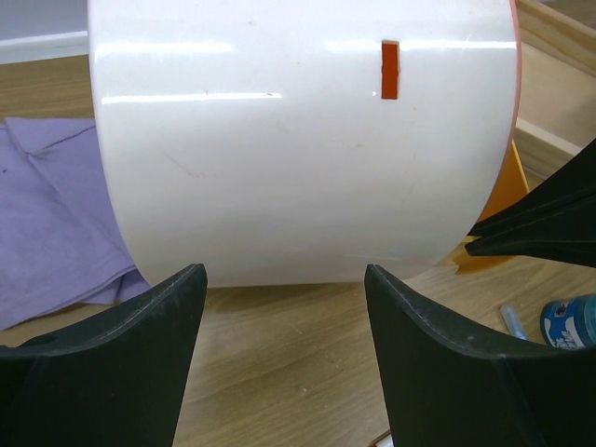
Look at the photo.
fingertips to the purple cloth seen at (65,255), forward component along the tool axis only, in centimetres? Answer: about 8.8 cm
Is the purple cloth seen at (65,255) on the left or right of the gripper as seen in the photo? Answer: left
